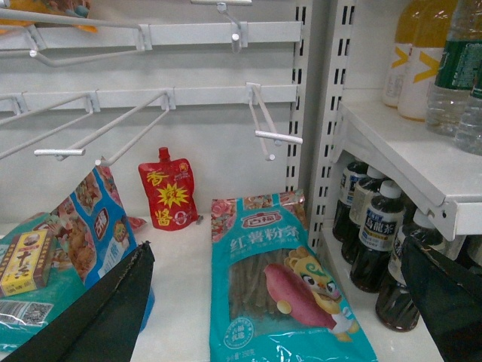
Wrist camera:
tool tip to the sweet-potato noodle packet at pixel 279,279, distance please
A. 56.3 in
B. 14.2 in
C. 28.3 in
B
